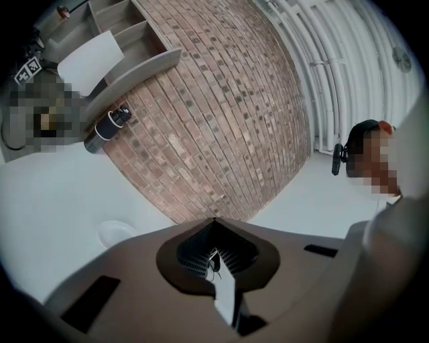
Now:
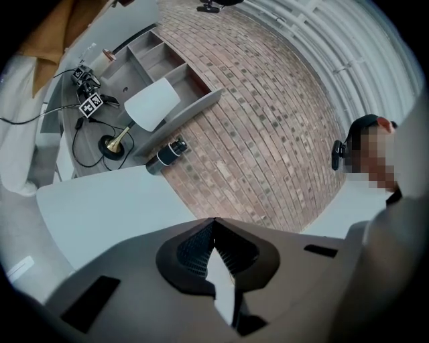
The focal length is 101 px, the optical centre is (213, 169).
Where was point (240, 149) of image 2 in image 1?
[197, 122]
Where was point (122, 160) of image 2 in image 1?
[57, 137]
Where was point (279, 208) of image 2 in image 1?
[239, 186]
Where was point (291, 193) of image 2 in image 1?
[250, 172]
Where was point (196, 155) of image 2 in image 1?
[144, 126]
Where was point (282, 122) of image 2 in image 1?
[246, 98]
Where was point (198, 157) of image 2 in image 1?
[146, 129]
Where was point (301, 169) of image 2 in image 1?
[262, 149]
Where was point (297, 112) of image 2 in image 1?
[264, 91]
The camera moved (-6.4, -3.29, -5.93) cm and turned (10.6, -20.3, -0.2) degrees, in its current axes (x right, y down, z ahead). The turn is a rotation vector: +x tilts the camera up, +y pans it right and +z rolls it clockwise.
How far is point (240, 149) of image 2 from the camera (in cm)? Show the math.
In image 1: (197, 122)
Lens distortion: small
Corrected for the turn = (197, 122) rotated by (-10.6, 20.3, 0.2) degrees = (233, 143)
Parallax in x = 233 - 240 = -7 px, too small to triangulate
Estimated depth ≈ 60.3 cm
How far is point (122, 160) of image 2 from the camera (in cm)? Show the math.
In image 1: (57, 137)
Lens distortion: too large to triangulate
Estimated depth ≈ 37.4 cm
